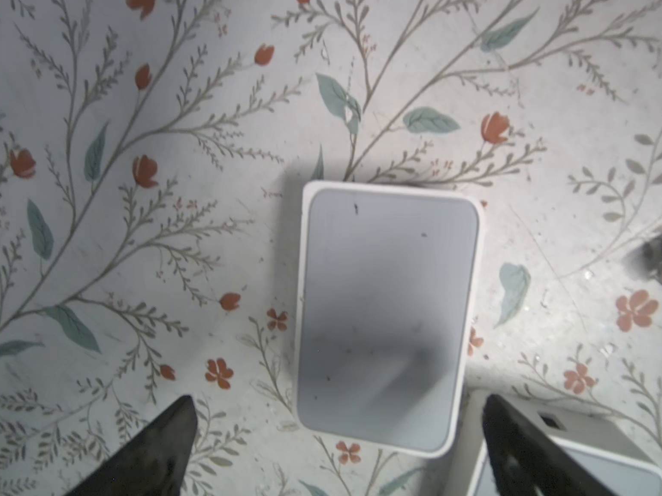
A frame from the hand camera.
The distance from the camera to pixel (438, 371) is 0.115 m.
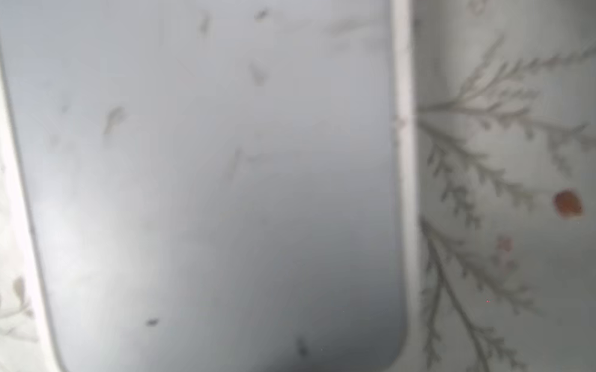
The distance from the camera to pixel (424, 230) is 0.097 m.
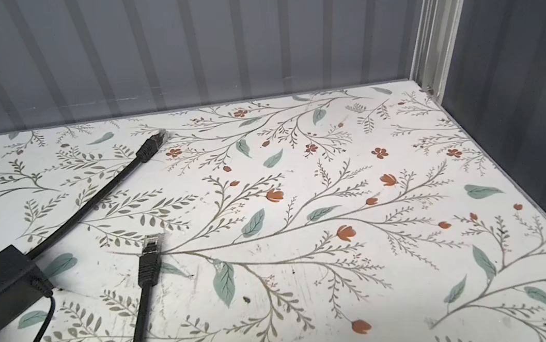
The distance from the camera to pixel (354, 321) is 0.217 m.
